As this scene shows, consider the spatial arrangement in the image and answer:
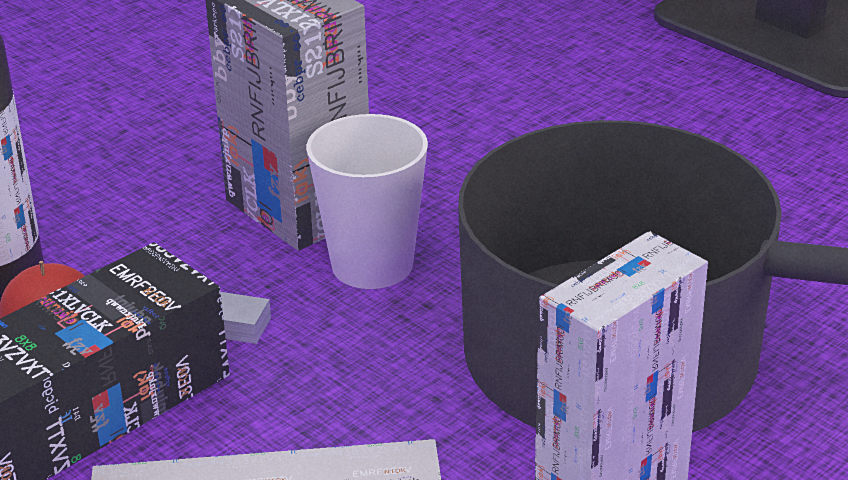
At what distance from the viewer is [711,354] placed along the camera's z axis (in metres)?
1.006

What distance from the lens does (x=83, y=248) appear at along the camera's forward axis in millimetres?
1217

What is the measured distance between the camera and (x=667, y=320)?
2.824 feet

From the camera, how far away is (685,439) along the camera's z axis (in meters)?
0.929

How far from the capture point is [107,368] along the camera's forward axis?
1.012 meters

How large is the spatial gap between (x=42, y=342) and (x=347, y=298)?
0.770 feet

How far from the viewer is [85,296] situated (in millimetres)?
1045

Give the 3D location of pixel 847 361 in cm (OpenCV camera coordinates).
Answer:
(27.6, 7.9, 109.3)

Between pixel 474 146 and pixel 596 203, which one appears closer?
pixel 596 203

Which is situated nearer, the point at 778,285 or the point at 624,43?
the point at 778,285

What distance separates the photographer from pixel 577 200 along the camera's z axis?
115.7cm

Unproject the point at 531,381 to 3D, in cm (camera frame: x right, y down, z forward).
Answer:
(6.6, 8.6, 102.5)

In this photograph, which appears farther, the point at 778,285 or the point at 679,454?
the point at 778,285

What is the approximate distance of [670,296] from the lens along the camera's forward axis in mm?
853

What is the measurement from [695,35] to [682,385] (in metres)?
0.620

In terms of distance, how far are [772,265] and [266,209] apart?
39.2cm

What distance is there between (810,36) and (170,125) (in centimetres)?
55.0
